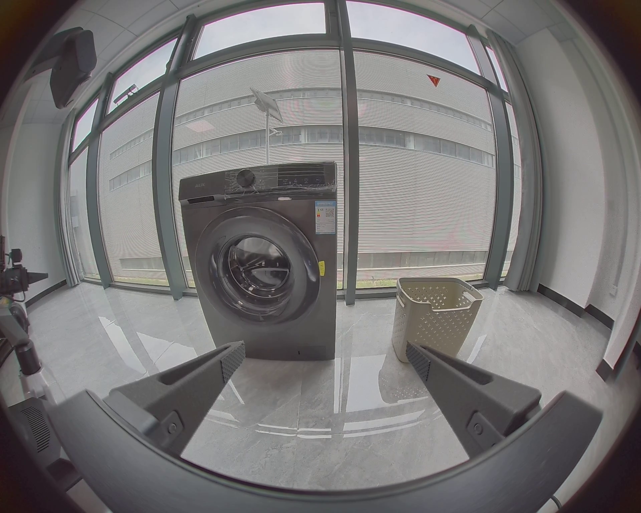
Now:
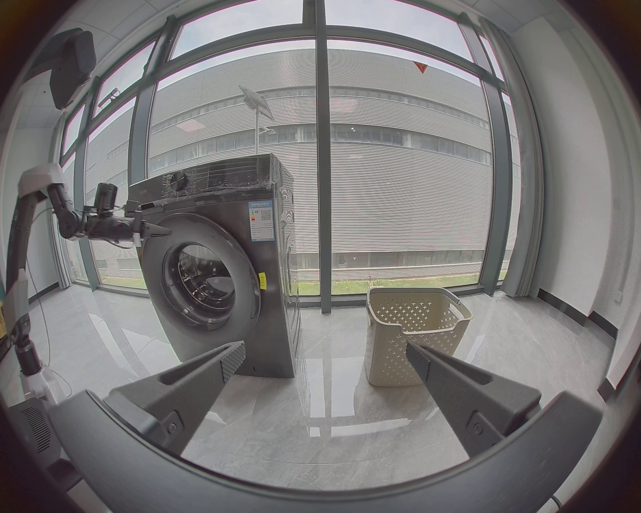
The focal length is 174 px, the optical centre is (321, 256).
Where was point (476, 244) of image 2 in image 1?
[479, 245]
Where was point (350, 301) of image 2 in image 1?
[370, 294]
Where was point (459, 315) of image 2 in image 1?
[472, 299]
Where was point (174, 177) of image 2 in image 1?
[241, 173]
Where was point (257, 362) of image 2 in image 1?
[303, 346]
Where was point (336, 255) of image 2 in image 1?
[359, 252]
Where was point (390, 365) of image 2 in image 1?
[419, 341]
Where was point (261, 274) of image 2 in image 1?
[321, 262]
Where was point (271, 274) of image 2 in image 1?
[330, 262]
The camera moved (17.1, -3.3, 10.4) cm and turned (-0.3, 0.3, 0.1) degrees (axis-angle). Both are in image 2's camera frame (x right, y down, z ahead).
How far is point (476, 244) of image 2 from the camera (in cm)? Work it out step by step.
Match in image 1: (479, 245)
Lens distortion: too large to triangulate
Estimated depth ≈ 114.7 cm
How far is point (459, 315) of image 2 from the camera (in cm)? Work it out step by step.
Match in image 1: (472, 299)
Lens distortion: too large to triangulate
Estimated depth ≈ 55.2 cm
